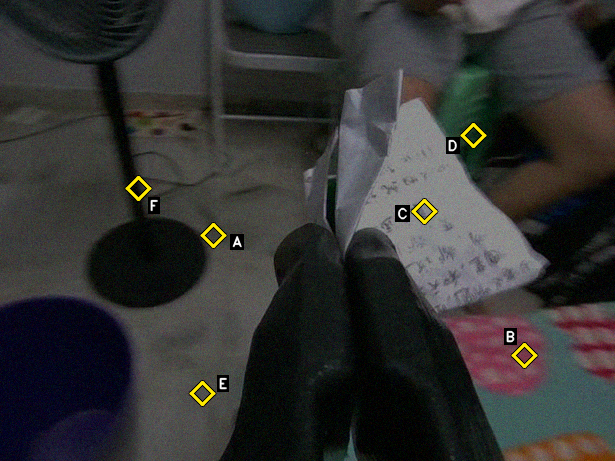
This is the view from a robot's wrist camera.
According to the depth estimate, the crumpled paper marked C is 124 mm from the camera.
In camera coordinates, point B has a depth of 424 mm.
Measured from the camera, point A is 1087 mm away.
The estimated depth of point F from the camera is 837 mm.
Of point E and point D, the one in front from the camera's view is point E.
